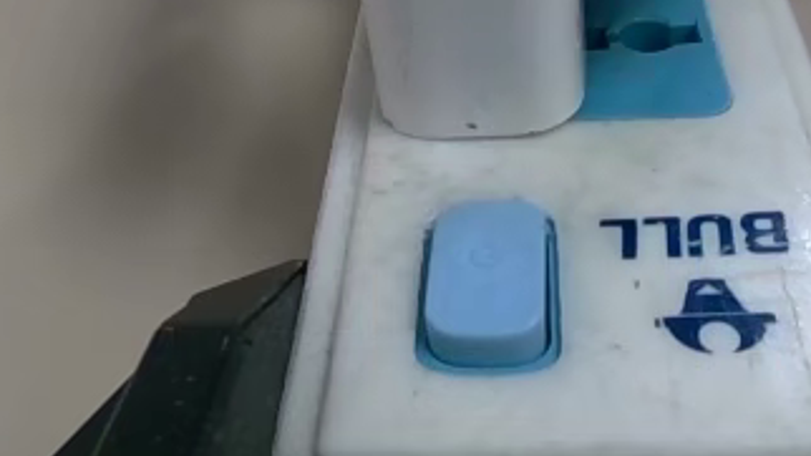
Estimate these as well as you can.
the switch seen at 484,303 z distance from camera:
3 inches.
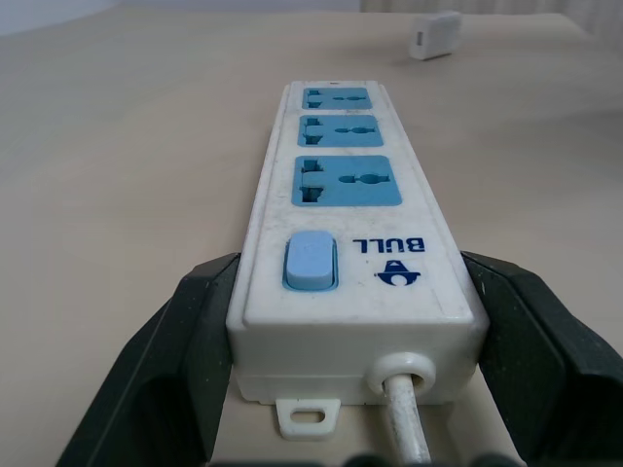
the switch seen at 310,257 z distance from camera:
4 inches.
